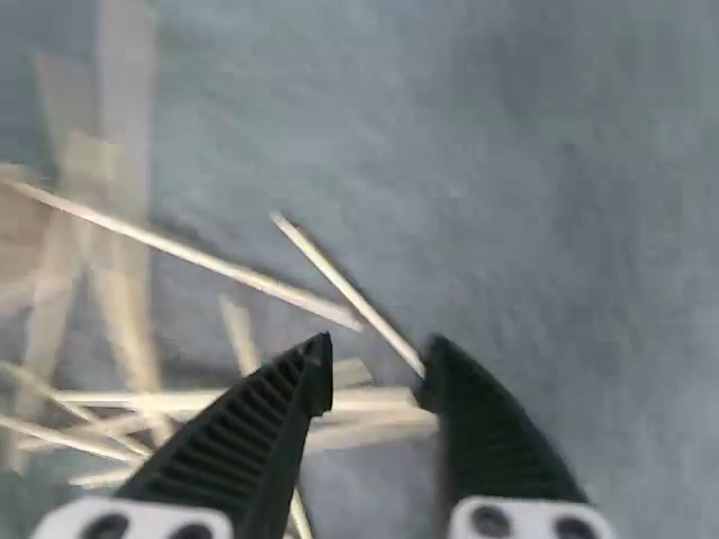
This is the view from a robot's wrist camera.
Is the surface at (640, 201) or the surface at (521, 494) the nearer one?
The surface at (521, 494)
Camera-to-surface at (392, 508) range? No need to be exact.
Roughly 28 centimetres
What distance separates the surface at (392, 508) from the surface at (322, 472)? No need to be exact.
Roughly 4 centimetres
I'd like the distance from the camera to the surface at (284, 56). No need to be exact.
Roughly 27 centimetres
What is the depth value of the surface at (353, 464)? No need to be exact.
Roughly 28 centimetres
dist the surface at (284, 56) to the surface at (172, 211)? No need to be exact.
Roughly 10 centimetres
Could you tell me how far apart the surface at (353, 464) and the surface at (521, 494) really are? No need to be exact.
Roughly 21 centimetres
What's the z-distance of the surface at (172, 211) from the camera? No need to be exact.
Roughly 28 centimetres
